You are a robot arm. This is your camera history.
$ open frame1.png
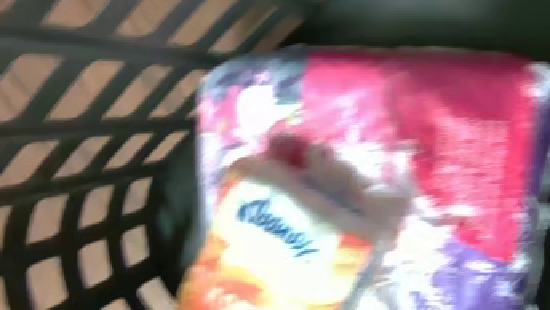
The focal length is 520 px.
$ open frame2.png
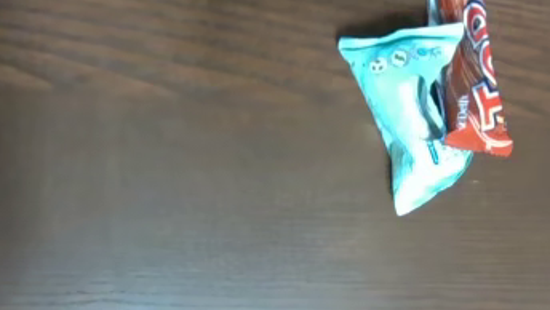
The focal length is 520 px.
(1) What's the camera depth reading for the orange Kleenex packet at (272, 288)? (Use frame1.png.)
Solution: The orange Kleenex packet at (272, 288) sits about 16.4 cm away.
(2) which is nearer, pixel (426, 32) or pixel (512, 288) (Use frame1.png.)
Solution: Pixel (512, 288) is closest.
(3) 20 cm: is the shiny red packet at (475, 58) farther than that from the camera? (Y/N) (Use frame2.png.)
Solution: Y
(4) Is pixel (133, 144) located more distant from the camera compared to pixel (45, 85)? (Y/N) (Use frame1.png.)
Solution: Y
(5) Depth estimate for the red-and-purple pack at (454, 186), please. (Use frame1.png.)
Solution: It's roughly 16.0 cm from the lens.
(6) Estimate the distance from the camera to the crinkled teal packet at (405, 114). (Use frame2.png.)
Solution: The depth is 33.3 cm.
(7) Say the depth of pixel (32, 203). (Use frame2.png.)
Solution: Somewhere near 34.5 cm.
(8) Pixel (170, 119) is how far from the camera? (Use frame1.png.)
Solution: About 22.1 cm.
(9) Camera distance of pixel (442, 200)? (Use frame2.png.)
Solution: 37.2 cm, roughly.
